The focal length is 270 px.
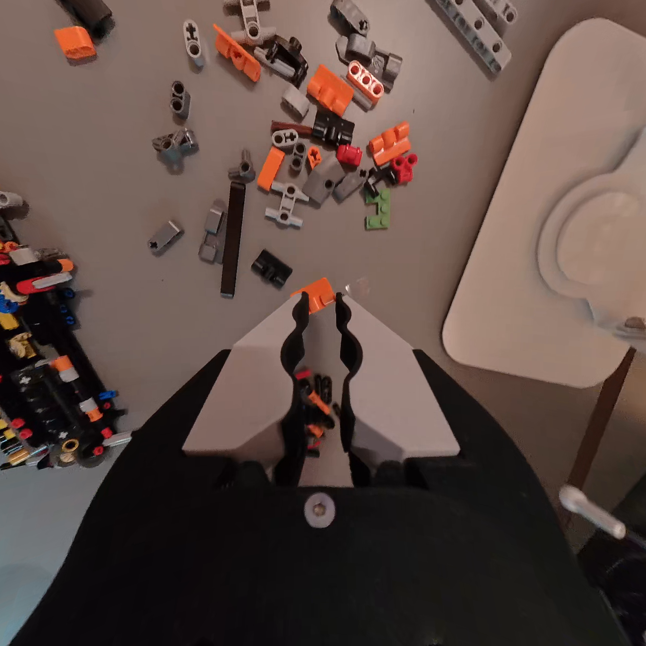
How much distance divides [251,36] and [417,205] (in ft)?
0.439

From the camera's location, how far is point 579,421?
0.833ft

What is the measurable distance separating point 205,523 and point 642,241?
0.308 m

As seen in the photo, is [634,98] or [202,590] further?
[634,98]

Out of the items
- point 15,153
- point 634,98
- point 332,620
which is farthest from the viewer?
point 634,98

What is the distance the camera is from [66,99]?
149 millimetres

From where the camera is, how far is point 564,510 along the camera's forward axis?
287mm

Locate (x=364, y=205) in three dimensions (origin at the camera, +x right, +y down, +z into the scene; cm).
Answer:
(2.7, -7.8, 18.1)

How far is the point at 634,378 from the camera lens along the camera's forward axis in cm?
24.5

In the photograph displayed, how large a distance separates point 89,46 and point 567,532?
561mm

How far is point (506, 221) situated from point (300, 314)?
0.168 m

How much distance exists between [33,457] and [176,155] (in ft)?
0.755

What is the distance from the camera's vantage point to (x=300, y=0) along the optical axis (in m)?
0.147

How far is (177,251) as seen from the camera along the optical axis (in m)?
0.177

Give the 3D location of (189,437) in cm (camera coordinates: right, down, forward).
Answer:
(-3.2, 2.8, 6.6)

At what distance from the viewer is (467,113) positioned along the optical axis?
0.561 ft

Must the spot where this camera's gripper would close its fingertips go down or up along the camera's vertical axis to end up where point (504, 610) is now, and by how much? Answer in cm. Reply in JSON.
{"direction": "down", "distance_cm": 5.6}

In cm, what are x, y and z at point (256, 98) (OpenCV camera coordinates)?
(-3.9, -13.1, 15.8)

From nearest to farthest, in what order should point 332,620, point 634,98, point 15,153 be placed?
point 332,620, point 15,153, point 634,98

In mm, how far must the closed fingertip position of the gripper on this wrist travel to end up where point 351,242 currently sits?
57

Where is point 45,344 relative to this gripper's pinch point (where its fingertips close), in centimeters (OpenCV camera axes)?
(-18.0, 2.9, 2.3)

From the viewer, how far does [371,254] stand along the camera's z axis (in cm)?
19.1

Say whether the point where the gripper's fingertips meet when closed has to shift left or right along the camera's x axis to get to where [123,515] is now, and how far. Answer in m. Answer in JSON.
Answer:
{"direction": "left", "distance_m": 0.039}

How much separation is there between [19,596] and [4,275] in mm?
306

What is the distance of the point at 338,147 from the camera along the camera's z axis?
6.48 inches

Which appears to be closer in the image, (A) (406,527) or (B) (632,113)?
(A) (406,527)

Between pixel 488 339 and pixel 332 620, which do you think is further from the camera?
pixel 488 339
